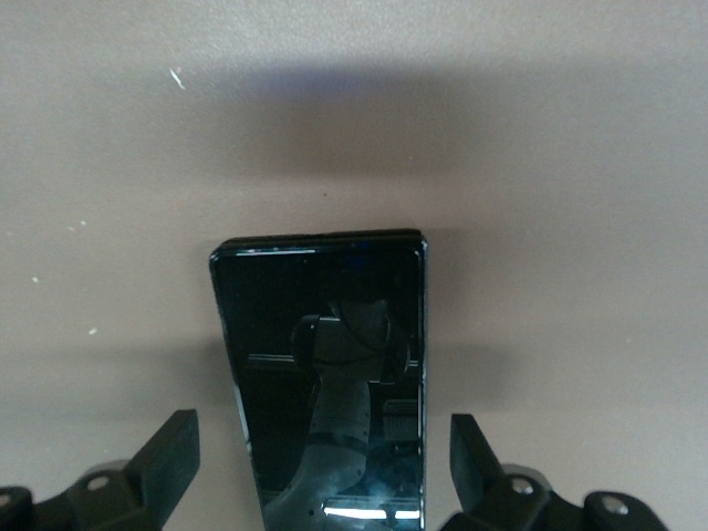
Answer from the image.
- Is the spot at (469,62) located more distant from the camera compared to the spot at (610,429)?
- No
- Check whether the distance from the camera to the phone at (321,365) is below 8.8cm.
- No
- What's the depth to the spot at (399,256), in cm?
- 13.6cm
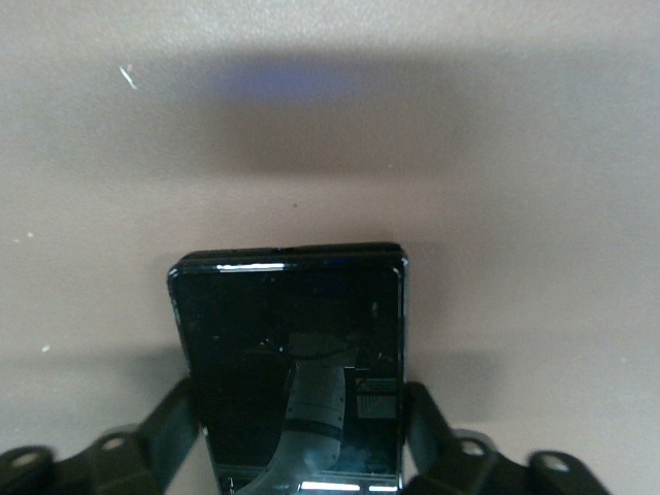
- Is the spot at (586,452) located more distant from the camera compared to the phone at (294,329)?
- Yes
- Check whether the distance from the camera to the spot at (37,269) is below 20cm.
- Yes
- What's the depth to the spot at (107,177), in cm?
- 11.2cm
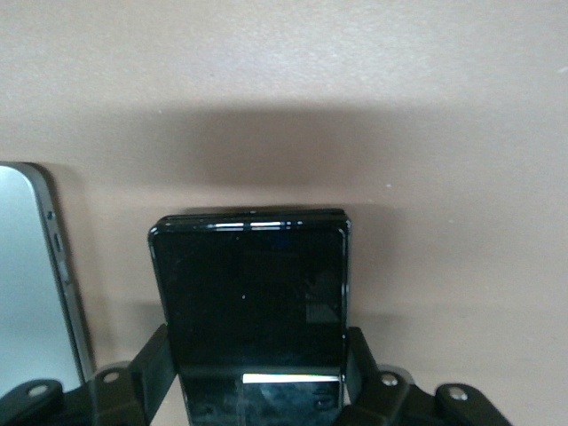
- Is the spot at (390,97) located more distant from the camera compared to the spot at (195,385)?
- No
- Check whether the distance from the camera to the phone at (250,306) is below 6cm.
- No
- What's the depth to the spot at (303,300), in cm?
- 12.8cm
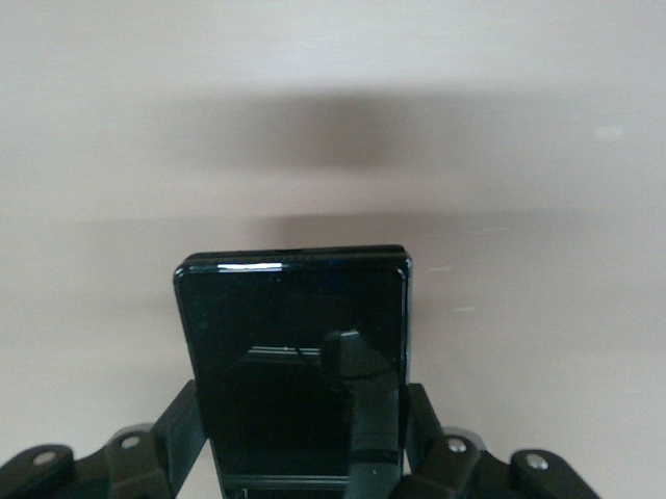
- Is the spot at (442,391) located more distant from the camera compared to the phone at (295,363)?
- Yes
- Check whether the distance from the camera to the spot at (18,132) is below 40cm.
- Yes
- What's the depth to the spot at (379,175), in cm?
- 17.8cm
